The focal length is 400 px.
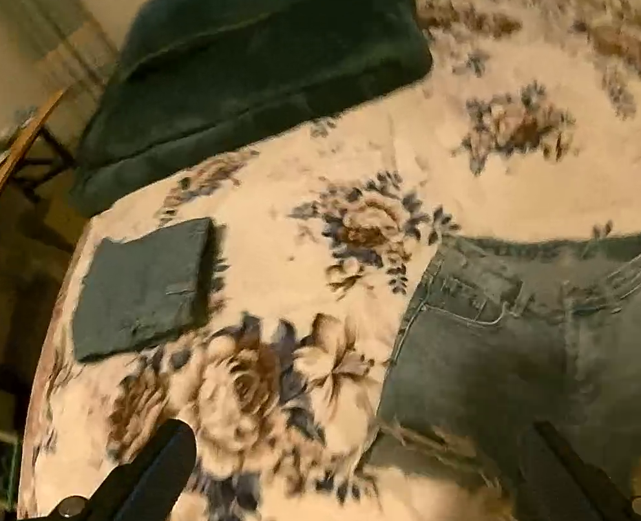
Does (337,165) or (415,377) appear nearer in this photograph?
(415,377)

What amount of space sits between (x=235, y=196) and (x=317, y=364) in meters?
0.38

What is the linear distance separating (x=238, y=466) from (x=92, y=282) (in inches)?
18.91

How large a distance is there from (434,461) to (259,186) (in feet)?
1.79

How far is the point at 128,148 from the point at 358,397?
79.8 centimetres

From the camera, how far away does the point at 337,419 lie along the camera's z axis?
0.43 m

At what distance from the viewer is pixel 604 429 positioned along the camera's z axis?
0.30m

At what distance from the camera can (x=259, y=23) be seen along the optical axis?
0.81 metres

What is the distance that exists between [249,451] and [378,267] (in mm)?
295

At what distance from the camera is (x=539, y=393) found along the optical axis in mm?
362

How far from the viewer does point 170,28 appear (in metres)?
0.87

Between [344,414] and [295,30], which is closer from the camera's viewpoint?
[344,414]

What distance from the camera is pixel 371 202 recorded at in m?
0.60

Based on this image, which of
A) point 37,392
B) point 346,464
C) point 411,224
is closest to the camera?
point 346,464

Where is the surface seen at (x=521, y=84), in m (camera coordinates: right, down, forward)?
(0.379, -0.355, 0.650)

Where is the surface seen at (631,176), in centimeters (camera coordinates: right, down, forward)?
(47.3, -14.6, 46.8)

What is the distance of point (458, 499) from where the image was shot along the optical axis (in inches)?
13.30

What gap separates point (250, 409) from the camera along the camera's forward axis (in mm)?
482

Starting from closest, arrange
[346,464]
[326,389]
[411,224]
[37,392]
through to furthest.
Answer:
[346,464] → [326,389] → [411,224] → [37,392]

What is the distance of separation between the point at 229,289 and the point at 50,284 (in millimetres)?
1265

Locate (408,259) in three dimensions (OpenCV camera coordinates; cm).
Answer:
(11.7, -0.2, 52.2)

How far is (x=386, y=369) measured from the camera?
1.471ft

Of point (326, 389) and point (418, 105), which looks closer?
point (326, 389)
